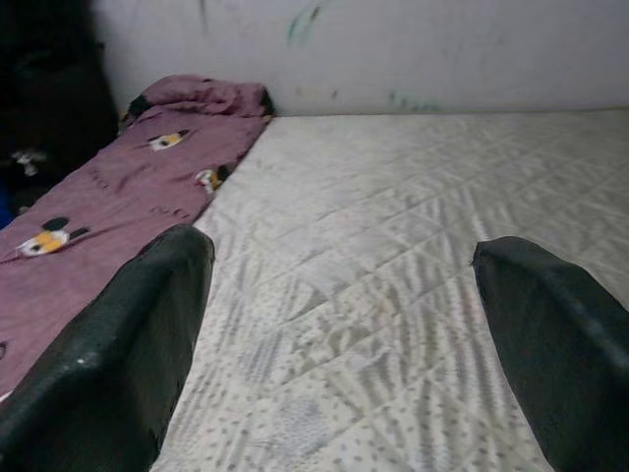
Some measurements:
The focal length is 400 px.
In this image, which is closer: point column 284, row 446 or point column 577, row 164? point column 284, row 446
In this image, which is closer: point column 541, row 156 or point column 58, row 256? point column 58, row 256
How much is the distance from point column 577, row 164 to point column 353, row 187? [cm] 53.8 cm
how about point column 587, row 189, is it farther than 200 cm from the camera no
Estimate depth: point column 257, row 221. [cm] 84.1 cm
